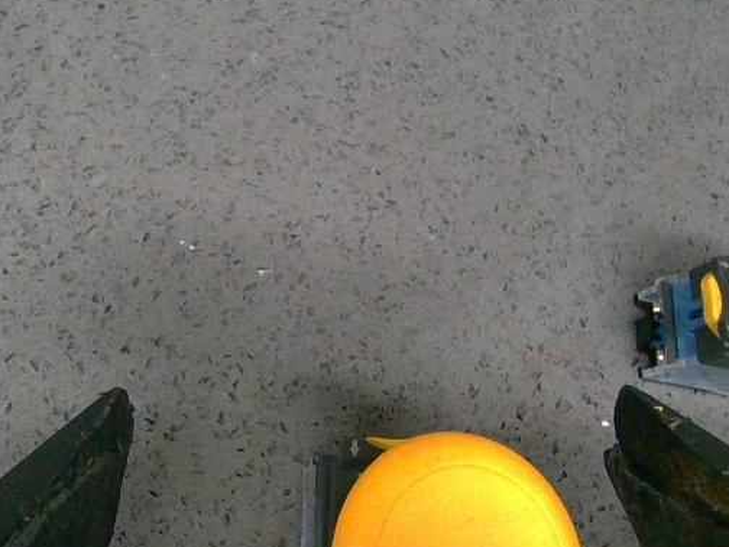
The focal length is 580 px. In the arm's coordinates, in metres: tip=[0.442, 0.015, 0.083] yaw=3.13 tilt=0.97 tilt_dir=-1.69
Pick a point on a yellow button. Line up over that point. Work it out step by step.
Yellow button: pixel (452, 527)
Spot straight below the gripper: (307, 448)
Gap right in the picture ≈ 0.009 m
Gap up in the picture ≈ -0.021 m
Picture right, in the arm's axes = (cos(yaw), sin(yaw)) = (cos(3.13), sin(3.13)) = (-1.000, 0.012)
Picture up, in the arm's axes = (-sin(yaw), cos(yaw)) = (-0.012, -1.000)
Move = gap right · picture right + gap up · picture up = 0.009 · (-1.000, 0.012) + (-0.021) · (-0.012, -1.000) = (-0.009, 0.021) m
New position = tip + move = (0.442, 0.015) + (-0.009, 0.021) = (0.433, 0.036) m
Length of the move = √((-0.009)² + 0.021²) = 0.023 m
Lined up to begin with (within 0.02 m)? 0.023 ≥ 0.02, so no
